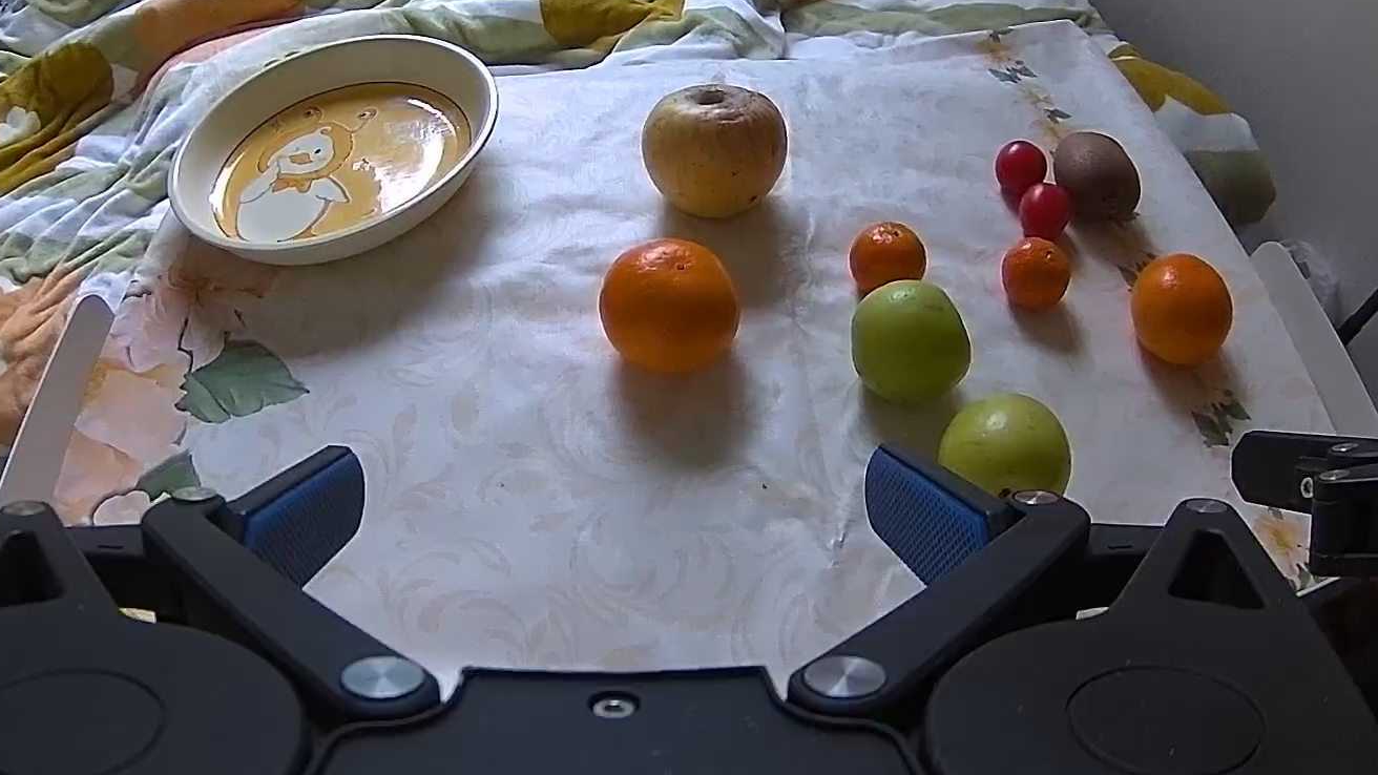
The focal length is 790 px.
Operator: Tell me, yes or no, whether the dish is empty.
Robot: Yes, the dish is empty.
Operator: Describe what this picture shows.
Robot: A black gripper faces a floral-patterned white cloth holding assorted round fruits, with a dish decorated with a cartoon character at the back left.
Operator: What width must the gripper clear to close on the yellow-brown apple at column 714, row 152? Reply in plain English.
Robot: About 0.069 m, judging by the image.
Operator: How long would a straight line from the kiwi at column 1094, row 173 to the white floral table cover at column 509, row 465 be? Reply in plain English.
Robot: Best guess: 0.330 m.
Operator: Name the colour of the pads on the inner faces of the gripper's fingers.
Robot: The pads on the gripper's fingers are blue.
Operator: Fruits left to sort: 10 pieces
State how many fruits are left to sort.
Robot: There are 10 pieces of fruit left to sort.
